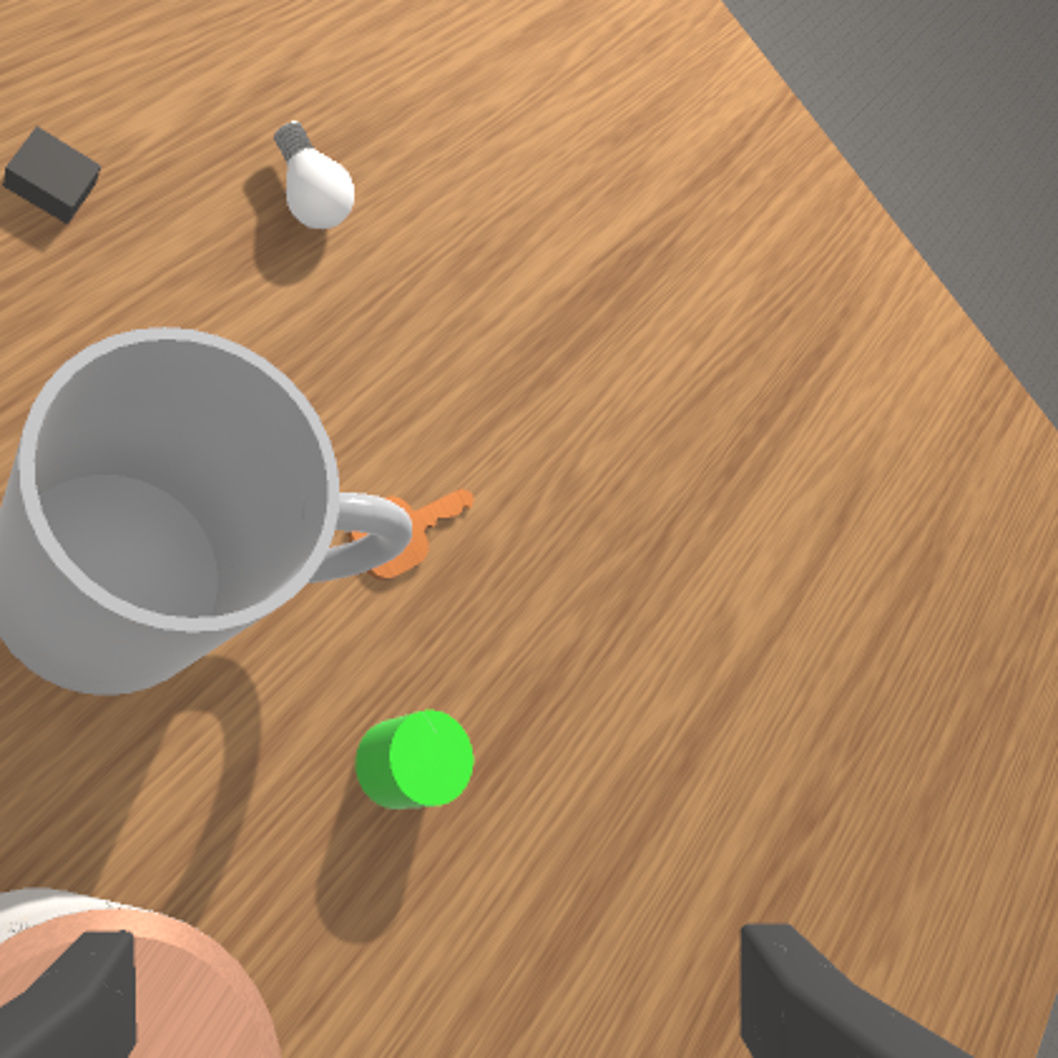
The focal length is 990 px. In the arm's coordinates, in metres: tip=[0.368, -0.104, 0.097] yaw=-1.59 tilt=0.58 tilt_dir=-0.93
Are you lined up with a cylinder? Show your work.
Cylinder: pixel (415, 760)
Spot straight below the gripper: (182, 922)
Error right in the image: about 0.062 m
Error up in the image: about 0.045 m
Image right, in the arm's axes = (cos(yaw), sin(yaw)) = (cos(-1.59), sin(-1.59)) = (-0.019, -1.000)
Image up, in the arm's axes = (-sin(yaw), cos(yaw)) = (1.000, -0.019)
Move = error right * image right + error up * image up = 0.062 * (-0.019, -1.000) + 0.045 * (1.000, -0.019) = (0.044, -0.063) m
New position = tip + move = (0.368, -0.104) + (0.044, -0.063) = (0.412, -0.167) m
Length of the move = sqrt(0.044^2 + (-0.063)^2) = 0.077 m
Lined up (within 0.02 m)? 0.077 >= 0.02, so no
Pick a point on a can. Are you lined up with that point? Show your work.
Can: pixel (182, 1006)
Spot straight below the gripper: (182, 922)
Error right in the image: about -0.030 m
Error up in the image: about -0.006 m
Image right, in the arm's axes = (cos(yaw), sin(yaw)) = (cos(-1.59), sin(-1.59)) = (-0.019, -1.000)
Image up, in the arm's axes = (-sin(yaw), cos(yaw)) = (1.000, -0.019)
Move = error right * image right + error up * image up = -0.030 * (-0.019, -1.000) + (-0.006) * (1.000, -0.019) = (-0.005, 0.030) m
New position = tip + move = (0.368, -0.104) + (-0.005, 0.030) = (0.363, -0.074) m
Length of the move = sqrt((-0.005)^2 + 0.030^2) = 0.030 m
Lined up (within 0.02 m)? 0.030 >= 0.02, so no
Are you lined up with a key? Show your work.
Key: pixel (420, 541)
Spot straight below the gripper: (182, 922)
Error right in the image: about 0.077 m
Error up in the image: about 0.124 m
Image right, in the arm's axes = (cos(yaw), sin(yaw)) = (cos(-1.59), sin(-1.59)) = (-0.019, -1.000)
Image up, in the arm's axes = (-sin(yaw), cos(yaw)) = (1.000, -0.019)
Move = error right * image right + error up * image up = 0.077 * (-0.019, -1.000) + 0.124 * (1.000, -0.019) = (0.123, -0.079) m
New position = tip + move = (0.368, -0.104) + (0.123, -0.079) = (0.491, -0.183) m
Length of the move = sqrt(0.123^2 + (-0.079)^2) = 0.146 m
Lined up (within 0.02 m)? 0.146 >= 0.02, so no
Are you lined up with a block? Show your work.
Block: pixel (51, 174)
Spot straight below the gripper: (182, 922)
Error right in the image: about -0.060 m
Error up in the image: about 0.230 m
Image right, in the arm's axes = (cos(yaw), sin(yaw)) = (cos(-1.59), sin(-1.59)) = (-0.019, -1.000)
Image up, in the arm's axes = (-sin(yaw), cos(yaw)) = (1.000, -0.019)
Move = error right * image right + error up * image up = -0.060 * (-0.019, -1.000) + 0.230 * (1.000, -0.019) = (0.231, 0.056) m
New position = tip + move = (0.368, -0.104) + (0.231, 0.056) = (0.599, -0.048) m
Length of the move = sqrt(0.231^2 + 0.056^2) = 0.238 m
Lined up (within 0.02 m)? 0.238 >= 0.02, so no
